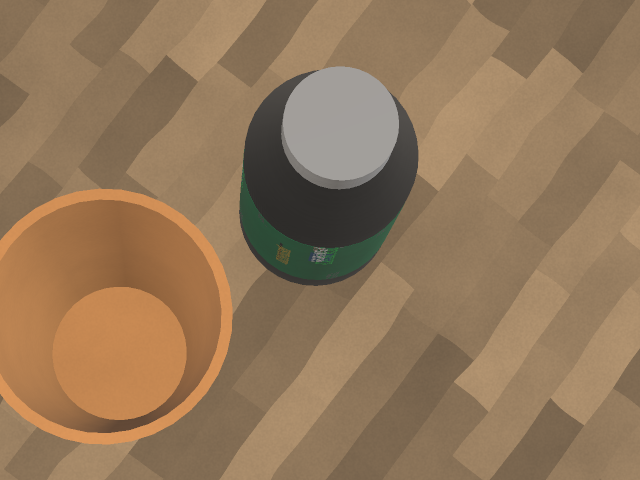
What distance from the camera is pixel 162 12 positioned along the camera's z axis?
68.6cm

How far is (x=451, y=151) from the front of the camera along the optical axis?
0.684 metres

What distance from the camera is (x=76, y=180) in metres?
0.676

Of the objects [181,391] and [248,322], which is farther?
[248,322]

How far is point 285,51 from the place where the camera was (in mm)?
686

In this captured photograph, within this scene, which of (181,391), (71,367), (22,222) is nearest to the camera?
(22,222)

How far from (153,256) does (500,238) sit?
12.4 cm

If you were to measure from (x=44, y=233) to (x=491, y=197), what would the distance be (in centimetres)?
16.7

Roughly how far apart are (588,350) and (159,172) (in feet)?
0.490

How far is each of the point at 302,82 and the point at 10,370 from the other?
117 mm

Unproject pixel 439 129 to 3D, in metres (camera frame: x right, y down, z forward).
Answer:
(0.039, -0.036, 0.685)

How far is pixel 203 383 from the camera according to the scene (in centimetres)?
56.2

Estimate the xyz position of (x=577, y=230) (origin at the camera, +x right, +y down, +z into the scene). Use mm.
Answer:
(83, -3, 682)

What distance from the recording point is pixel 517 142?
0.685 metres

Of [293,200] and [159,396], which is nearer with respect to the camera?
[293,200]

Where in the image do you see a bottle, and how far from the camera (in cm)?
(325, 174), 54.0 cm

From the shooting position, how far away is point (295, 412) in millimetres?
668

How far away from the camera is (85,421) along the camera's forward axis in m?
0.614
